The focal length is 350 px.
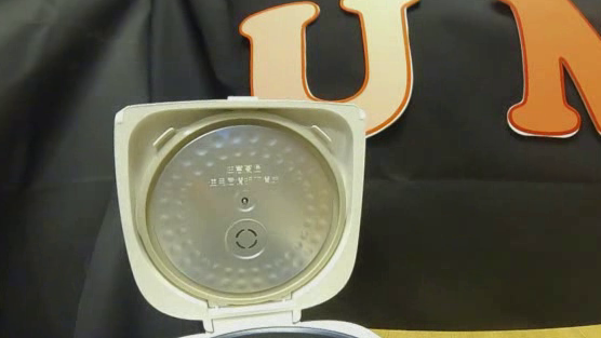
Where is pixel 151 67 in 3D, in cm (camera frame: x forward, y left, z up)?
(76.8, 36.1, 29.8)

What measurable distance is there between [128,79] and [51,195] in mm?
349

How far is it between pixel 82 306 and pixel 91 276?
2.66 inches

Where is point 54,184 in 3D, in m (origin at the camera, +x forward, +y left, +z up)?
(0.526, 0.455, -0.006)

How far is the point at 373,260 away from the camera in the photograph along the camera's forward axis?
1.745ft

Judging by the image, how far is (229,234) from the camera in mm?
317

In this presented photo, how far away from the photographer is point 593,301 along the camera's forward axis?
396mm

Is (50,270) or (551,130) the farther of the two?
(50,270)

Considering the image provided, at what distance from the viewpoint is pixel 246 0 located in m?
0.650

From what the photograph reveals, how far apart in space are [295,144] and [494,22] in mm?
383

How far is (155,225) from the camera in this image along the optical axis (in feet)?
0.971

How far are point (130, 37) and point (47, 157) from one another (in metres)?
0.401

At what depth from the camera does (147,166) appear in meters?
0.289

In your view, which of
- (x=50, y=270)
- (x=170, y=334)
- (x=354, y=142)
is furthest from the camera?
(x=170, y=334)

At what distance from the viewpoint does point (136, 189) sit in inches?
11.17

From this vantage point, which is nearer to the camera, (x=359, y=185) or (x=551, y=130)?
(x=359, y=185)

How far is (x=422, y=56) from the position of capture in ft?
1.545

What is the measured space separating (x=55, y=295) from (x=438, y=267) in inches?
26.77

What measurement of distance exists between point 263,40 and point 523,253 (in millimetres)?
610

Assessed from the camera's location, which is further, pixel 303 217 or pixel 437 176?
pixel 437 176

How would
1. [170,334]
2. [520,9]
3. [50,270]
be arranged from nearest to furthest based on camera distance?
[520,9] → [50,270] → [170,334]

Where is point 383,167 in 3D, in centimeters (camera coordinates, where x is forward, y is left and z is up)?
(50.8, -12.3, 0.4)

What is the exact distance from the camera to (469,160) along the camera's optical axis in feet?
1.502
